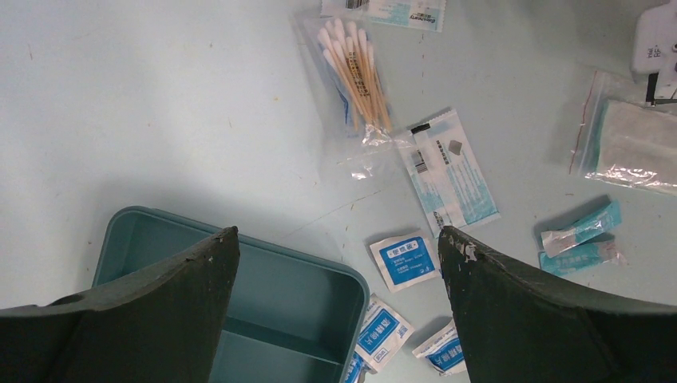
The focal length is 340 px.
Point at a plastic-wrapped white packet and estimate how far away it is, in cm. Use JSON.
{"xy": [405, 257], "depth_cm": 29.8}
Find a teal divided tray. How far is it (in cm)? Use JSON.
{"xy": [299, 298], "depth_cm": 29.9}
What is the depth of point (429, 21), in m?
0.291
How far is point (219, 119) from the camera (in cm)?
29.3
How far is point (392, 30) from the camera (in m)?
0.291
